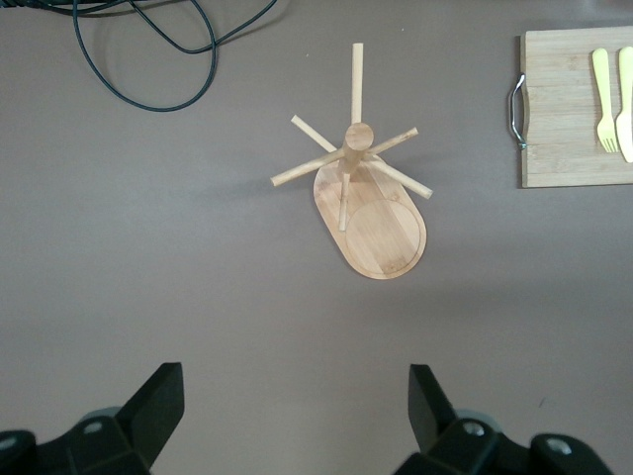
Looking through the camera, the wooden mug rack at pixel (x=361, y=188) is about 60.7 centimetres away.
Between point (x=457, y=335) and the wooden mug rack at pixel (x=361, y=188), the distance is 28.9 centimetres.
Measured from the camera, point (x=137, y=419) is 11.5 centimetres away.
Of point (x=162, y=388) and point (x=532, y=267), nearest the camera position is point (x=162, y=388).
Point (x=475, y=285) has a depth from the camera of 62.3 centimetres.
